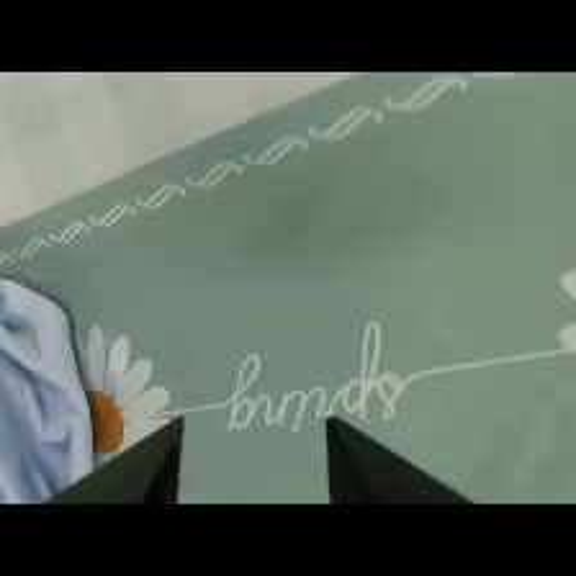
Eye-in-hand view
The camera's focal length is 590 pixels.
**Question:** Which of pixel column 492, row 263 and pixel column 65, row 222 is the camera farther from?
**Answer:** In this photo, of pixel column 492, row 263 and pixel column 65, row 222, the more distant one is pixel column 65, row 222.

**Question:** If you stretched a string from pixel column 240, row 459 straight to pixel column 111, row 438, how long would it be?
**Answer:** Pixel column 111, row 438 lies at a distance from pixel column 240, row 459 of about 9.2 cm.

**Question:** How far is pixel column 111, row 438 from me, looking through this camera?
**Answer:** From the lens, pixel column 111, row 438 is about 36.3 cm away.

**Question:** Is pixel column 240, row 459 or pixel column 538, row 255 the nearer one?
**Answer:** Between pixel column 240, row 459 and pixel column 538, row 255, the one more in the foreground is pixel column 538, row 255.

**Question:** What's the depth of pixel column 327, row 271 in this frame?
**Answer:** In this image, the depth of pixel column 327, row 271 is roughly 27.5 cm.

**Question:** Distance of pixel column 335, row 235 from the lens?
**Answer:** Measured from the camera, pixel column 335, row 235 is 27.1 cm away.

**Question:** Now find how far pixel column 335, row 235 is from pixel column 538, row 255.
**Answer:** Going straight from pixel column 538, row 255 to pixel column 335, row 235 covers 8.5 cm.

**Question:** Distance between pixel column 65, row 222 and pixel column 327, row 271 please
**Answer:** Between pixel column 65, row 222 and pixel column 327, row 271, the distance is 16.8 cm.

